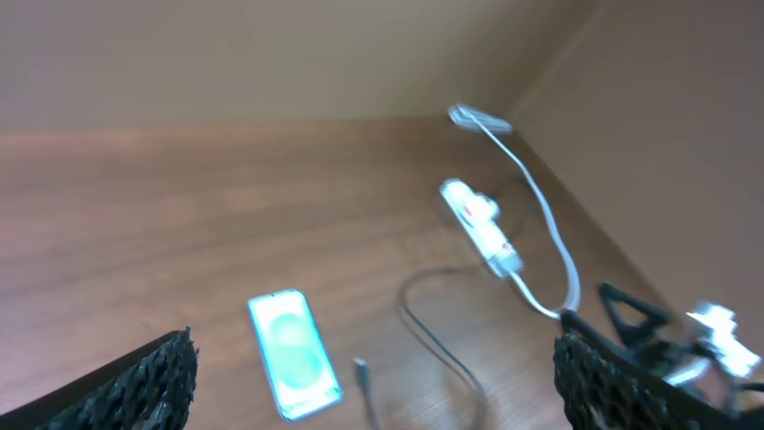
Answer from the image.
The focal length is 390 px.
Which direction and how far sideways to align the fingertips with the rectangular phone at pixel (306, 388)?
Left: 8.8 centimeters.
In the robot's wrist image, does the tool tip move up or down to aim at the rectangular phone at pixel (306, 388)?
Down.
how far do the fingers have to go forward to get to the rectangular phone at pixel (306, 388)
23.9 centimeters.
